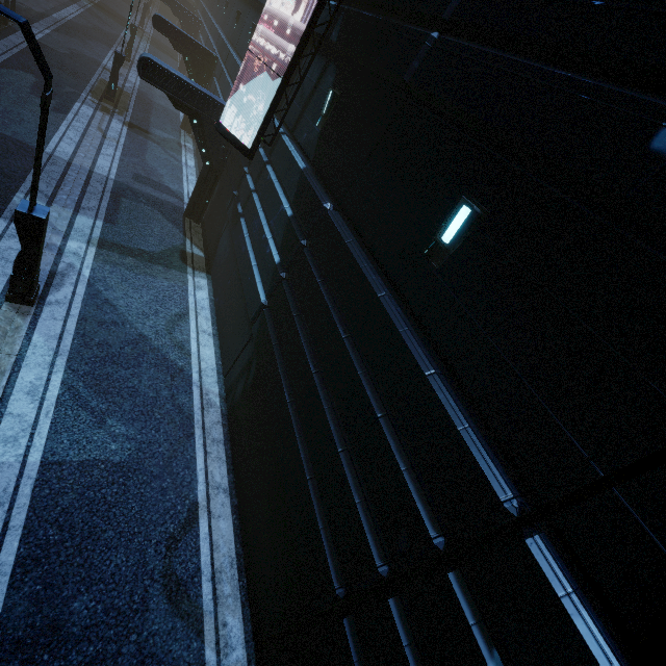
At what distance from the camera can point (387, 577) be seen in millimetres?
4055

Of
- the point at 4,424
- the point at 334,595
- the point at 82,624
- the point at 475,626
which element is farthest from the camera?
the point at 4,424

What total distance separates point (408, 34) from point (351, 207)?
299 cm

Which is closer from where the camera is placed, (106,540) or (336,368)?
(336,368)

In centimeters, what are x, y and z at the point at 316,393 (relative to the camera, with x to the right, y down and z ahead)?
(-28, 105, 575)

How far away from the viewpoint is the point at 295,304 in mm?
7125

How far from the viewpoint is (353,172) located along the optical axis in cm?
666

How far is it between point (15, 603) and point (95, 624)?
3.78 ft

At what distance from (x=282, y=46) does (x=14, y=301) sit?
1142cm

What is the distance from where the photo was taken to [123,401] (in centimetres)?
774

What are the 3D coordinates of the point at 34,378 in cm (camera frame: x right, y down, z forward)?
(-628, 95, 701)

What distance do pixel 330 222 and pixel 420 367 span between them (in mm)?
3708

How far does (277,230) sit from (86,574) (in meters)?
7.66

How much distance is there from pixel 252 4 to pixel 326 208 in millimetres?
17940

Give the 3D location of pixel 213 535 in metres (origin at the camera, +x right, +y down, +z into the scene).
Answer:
(-2.47, 4.20, 6.90)

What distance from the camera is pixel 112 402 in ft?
24.9

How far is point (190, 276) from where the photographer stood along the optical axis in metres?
12.3

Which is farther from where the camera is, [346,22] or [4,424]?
[346,22]

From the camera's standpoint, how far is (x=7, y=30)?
17734 millimetres

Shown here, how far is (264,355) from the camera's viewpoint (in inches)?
298

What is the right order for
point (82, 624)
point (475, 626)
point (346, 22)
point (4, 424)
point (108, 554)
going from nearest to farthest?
point (475, 626) < point (82, 624) < point (108, 554) < point (4, 424) < point (346, 22)

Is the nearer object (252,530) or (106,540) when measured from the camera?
(106,540)

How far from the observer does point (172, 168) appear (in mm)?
17656
